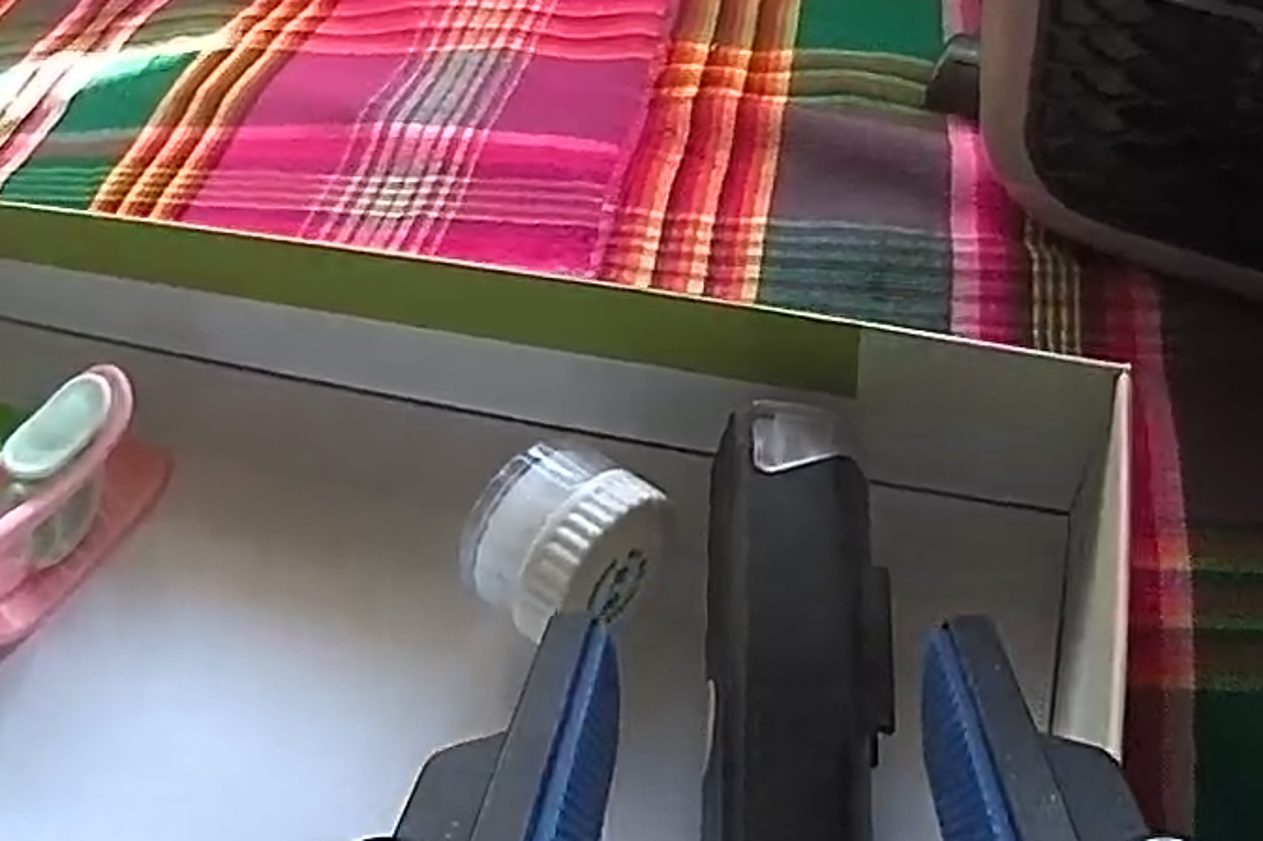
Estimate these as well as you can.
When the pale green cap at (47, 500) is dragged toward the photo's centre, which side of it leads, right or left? Right.
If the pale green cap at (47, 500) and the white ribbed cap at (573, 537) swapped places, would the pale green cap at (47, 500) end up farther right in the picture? Yes.
